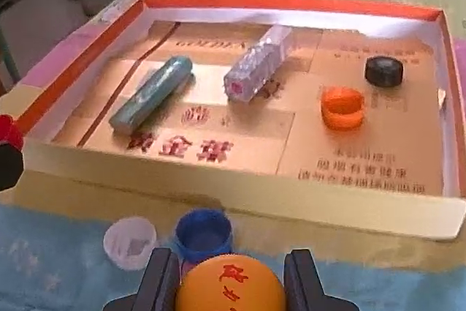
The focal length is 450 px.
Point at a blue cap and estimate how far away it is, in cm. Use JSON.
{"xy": [204, 230], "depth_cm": 24.2}
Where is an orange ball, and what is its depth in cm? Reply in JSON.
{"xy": [228, 306], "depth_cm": 10.7}
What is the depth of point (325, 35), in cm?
39.5
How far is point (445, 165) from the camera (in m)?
0.26
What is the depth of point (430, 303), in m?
0.20
